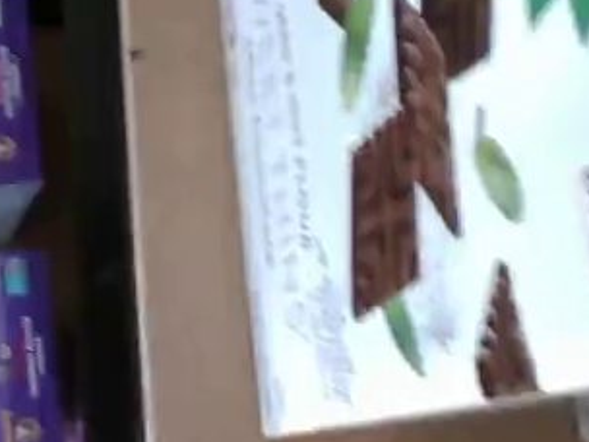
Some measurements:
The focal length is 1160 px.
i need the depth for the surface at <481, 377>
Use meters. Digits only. 0.199
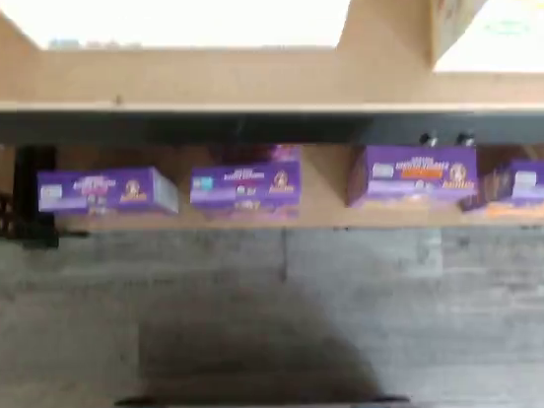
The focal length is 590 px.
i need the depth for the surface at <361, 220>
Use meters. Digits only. 0.935
